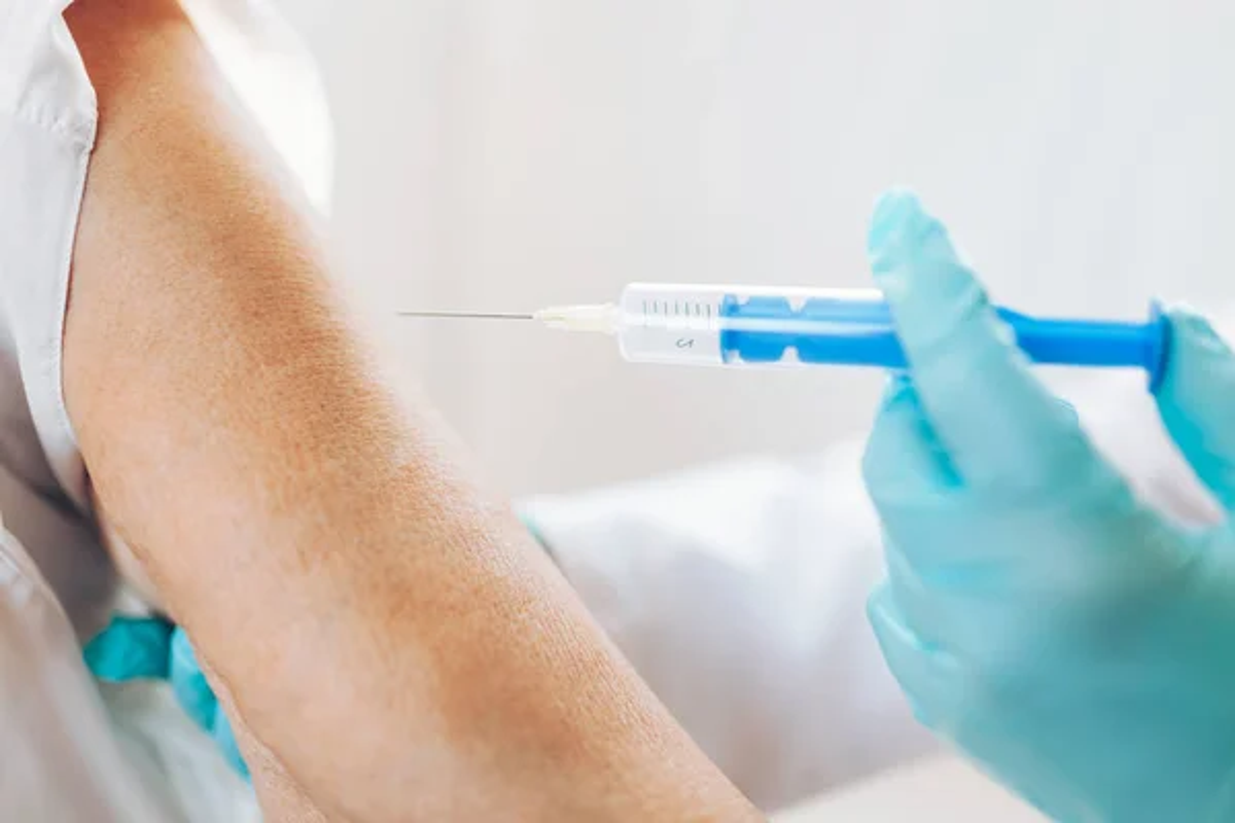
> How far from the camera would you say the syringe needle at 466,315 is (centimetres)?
34.7 cm
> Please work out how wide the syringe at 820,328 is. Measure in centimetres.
1.3 cm
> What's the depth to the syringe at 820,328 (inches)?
12.2 in
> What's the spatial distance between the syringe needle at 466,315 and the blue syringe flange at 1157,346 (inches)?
5.0 in
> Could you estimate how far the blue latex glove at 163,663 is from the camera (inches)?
14.5 in
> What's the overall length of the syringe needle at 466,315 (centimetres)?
2.6 cm
